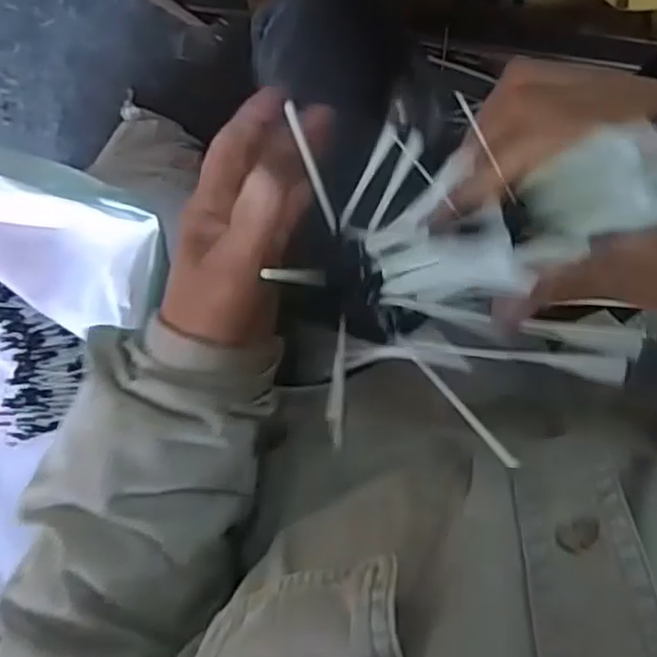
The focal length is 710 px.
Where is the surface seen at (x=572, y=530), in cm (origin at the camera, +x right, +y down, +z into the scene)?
(7.6, 5.9, 22.5)

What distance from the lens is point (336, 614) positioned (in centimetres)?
21.4

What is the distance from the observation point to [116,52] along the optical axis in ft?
3.424

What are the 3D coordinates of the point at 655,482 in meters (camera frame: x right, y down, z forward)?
(0.116, 0.051, 0.249)

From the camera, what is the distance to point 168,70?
3.427ft

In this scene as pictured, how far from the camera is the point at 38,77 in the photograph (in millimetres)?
1062

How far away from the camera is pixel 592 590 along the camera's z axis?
0.203 meters

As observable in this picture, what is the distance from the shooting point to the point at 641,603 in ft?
0.629

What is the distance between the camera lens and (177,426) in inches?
13.27

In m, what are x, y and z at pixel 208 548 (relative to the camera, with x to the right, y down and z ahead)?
(-0.049, 0.092, 0.361)

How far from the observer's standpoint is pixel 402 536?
0.249m

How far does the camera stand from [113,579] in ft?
1.128
